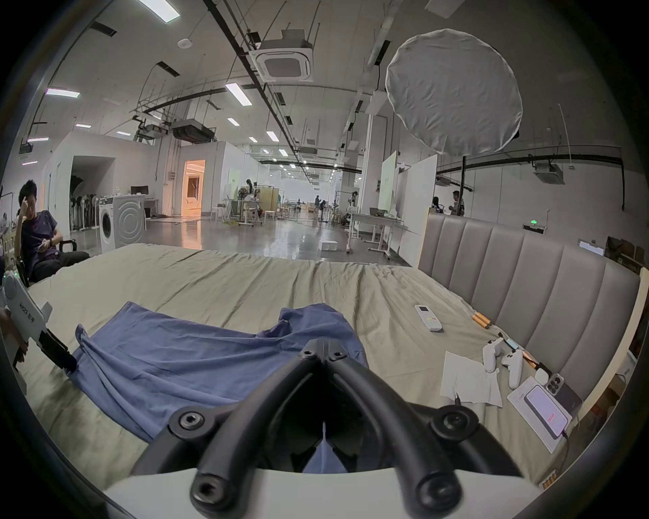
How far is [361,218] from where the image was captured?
11.077ft

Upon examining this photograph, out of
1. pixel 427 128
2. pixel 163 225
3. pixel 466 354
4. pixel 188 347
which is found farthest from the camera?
pixel 163 225

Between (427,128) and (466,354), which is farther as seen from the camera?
(427,128)

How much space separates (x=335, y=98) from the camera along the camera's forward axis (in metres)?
5.01

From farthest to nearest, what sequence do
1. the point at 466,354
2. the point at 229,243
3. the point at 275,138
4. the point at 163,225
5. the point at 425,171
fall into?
1. the point at 275,138
2. the point at 163,225
3. the point at 229,243
4. the point at 425,171
5. the point at 466,354

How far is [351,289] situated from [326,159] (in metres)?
7.87

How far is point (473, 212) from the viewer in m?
6.56

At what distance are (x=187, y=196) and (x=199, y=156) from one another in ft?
5.51

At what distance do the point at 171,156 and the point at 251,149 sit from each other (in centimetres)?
335.9

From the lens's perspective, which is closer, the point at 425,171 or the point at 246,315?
the point at 246,315

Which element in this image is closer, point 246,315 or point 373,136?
point 246,315

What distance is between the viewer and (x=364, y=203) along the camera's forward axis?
18.602 feet

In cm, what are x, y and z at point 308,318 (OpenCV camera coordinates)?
(-4.1, 14.9, 47.0)

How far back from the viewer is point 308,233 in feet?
16.18

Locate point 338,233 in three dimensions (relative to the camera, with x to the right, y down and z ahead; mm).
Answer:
(389, -734, 5417)

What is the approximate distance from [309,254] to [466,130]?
2.67 m

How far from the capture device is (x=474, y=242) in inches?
25.34

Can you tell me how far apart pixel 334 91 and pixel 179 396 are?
23.925ft

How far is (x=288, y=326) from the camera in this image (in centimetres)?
42.6

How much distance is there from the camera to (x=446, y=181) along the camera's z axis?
756.4cm

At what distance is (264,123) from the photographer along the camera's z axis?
5960 millimetres

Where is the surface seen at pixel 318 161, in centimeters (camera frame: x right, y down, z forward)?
(-24.6, -407.5, 731.4)

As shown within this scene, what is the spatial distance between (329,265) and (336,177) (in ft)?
22.63
